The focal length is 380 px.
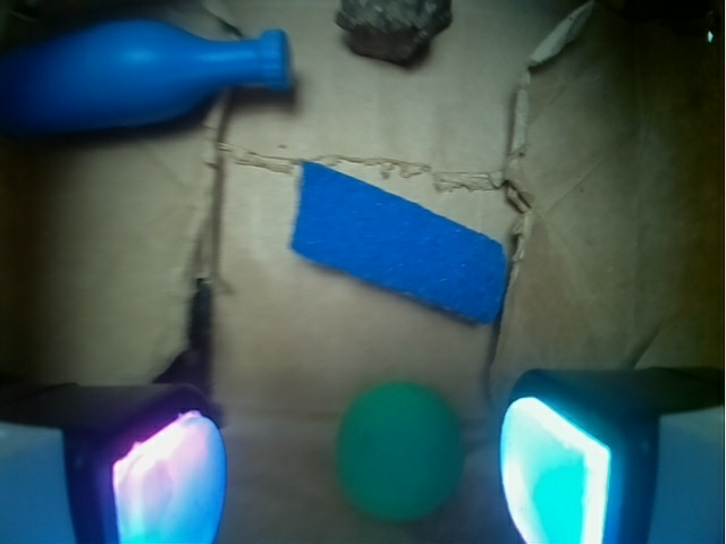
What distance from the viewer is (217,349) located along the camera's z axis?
0.139 metres

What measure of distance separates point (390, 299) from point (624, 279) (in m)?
0.088

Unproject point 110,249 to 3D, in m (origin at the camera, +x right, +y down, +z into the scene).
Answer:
(-0.089, -0.011, 0.139)

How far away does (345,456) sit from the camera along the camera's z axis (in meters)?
0.110

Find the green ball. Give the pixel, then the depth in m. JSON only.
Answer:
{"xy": [401, 448], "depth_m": 0.107}

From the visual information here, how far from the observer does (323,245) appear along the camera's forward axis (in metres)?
0.116

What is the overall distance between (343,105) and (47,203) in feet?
0.397

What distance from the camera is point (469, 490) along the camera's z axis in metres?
0.139

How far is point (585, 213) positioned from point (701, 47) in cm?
7.1

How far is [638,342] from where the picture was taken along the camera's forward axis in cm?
13.2

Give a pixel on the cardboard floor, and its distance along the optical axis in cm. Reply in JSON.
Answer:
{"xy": [364, 330], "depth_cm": 13.7}

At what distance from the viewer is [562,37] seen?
11.2 centimetres

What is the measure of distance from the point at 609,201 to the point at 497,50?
6.9 cm

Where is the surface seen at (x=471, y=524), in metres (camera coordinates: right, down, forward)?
(0.049, 0.096, 0.140)

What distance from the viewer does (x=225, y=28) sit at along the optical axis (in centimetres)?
12.7

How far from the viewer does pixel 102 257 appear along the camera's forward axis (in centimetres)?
13.9
